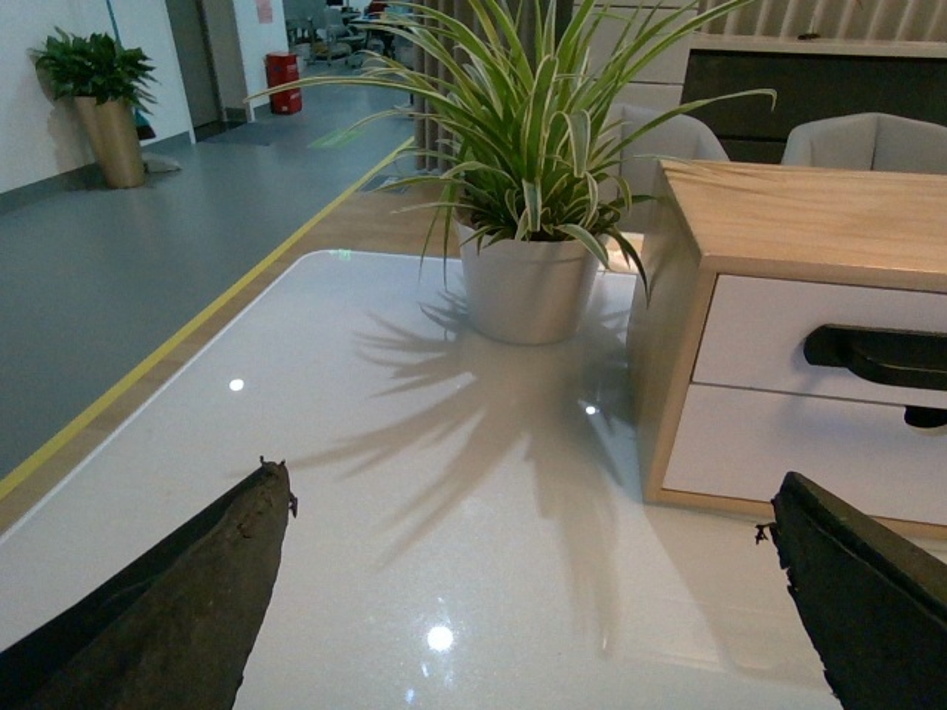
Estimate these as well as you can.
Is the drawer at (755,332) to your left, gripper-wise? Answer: nope
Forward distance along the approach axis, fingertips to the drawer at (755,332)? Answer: 253 mm or so.
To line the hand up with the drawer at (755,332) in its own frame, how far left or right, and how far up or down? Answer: Move 170 mm right and 99 mm down.
